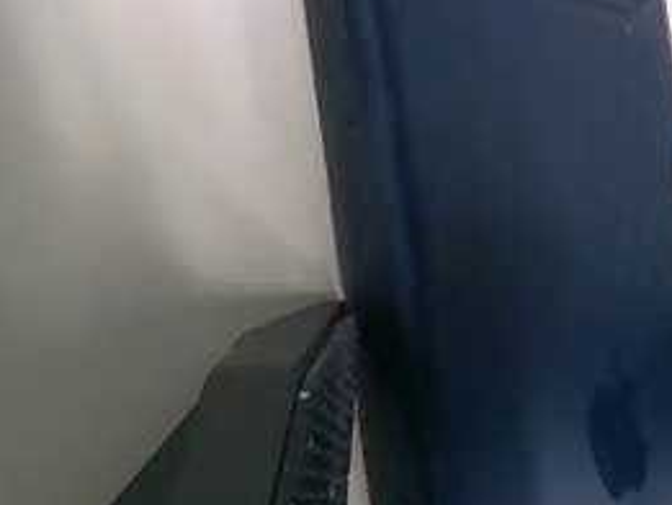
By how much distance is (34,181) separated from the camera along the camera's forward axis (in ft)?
0.270

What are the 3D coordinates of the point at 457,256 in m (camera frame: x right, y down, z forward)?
(0.013, 0.000, 0.108)

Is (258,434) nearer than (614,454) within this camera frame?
Yes

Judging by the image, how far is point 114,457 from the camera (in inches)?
3.22

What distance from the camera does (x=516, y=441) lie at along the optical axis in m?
0.110

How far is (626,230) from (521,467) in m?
0.040

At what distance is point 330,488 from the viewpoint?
9.3 centimetres

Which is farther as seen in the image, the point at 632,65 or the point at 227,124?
the point at 632,65

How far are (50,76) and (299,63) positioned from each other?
29mm

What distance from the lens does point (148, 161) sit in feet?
0.294

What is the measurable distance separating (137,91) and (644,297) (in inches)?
3.01

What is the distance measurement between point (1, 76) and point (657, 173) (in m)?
0.094

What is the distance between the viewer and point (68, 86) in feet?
0.280

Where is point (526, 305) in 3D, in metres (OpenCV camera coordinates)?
(0.022, 0.006, 0.115)

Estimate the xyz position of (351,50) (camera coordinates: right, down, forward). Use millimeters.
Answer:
(2, -21, 105)

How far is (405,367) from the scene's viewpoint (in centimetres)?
10.2

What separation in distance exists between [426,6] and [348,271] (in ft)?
0.100

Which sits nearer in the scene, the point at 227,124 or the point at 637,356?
the point at 227,124

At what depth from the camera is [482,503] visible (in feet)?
0.337

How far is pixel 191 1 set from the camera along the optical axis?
0.314 feet
